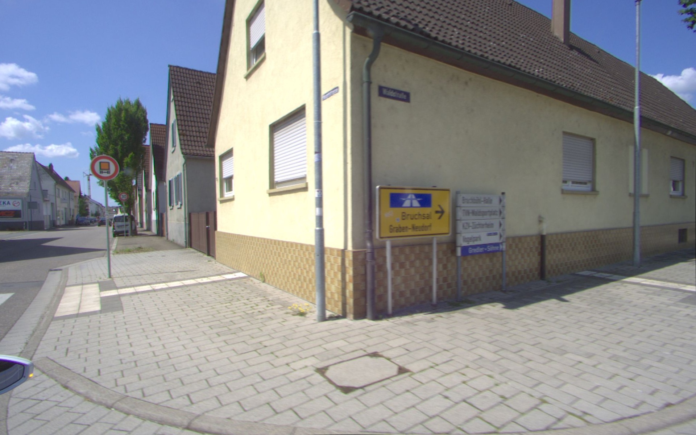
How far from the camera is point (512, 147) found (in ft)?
22.1

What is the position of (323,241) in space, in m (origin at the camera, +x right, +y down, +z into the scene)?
(-0.32, 0.22, 4.72)

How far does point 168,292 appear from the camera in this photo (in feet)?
22.7

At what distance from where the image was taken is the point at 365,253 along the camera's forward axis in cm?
479

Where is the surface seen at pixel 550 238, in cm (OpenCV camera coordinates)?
(423, 29, 744)

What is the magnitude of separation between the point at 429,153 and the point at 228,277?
546 centimetres

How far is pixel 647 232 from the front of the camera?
411 inches

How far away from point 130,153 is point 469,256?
2741 centimetres

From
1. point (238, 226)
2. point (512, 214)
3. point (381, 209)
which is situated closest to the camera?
point (381, 209)

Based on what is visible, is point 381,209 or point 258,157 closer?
point 381,209

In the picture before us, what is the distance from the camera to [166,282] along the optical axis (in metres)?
8.03

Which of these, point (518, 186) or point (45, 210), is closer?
point (518, 186)

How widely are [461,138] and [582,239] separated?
15.0 feet

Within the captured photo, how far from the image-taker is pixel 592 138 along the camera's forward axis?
871 cm

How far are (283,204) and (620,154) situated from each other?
901 centimetres

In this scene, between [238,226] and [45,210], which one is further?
[45,210]

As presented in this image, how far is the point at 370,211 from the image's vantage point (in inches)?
190

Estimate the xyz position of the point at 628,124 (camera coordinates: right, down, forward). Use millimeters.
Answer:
(7618, -2601, 9687)

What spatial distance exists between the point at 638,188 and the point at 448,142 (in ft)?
20.7

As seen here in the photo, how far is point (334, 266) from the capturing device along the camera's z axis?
510 cm

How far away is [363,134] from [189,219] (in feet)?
45.1

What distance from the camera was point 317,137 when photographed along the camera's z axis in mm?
4653

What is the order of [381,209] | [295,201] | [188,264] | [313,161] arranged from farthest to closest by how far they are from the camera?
1. [188,264]
2. [295,201]
3. [313,161]
4. [381,209]
